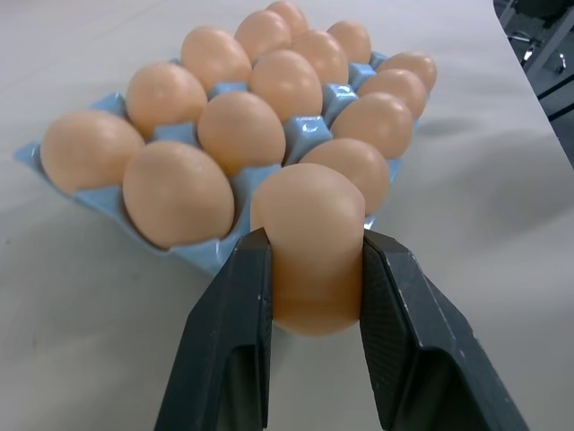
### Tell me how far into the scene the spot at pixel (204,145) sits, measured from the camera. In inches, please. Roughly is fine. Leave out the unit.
6

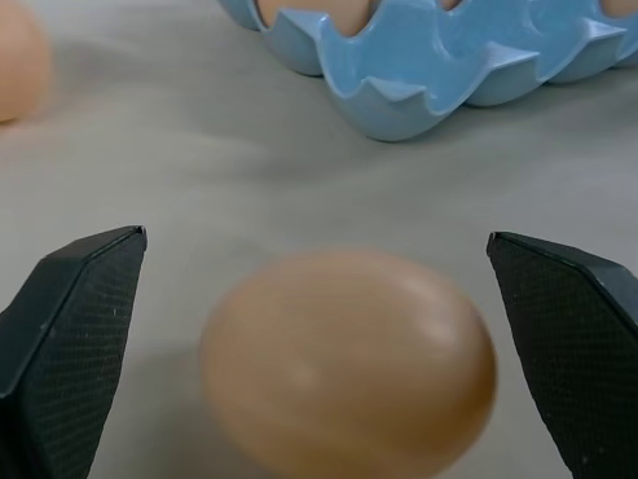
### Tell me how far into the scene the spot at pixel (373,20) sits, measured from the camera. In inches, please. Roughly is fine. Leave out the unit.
7

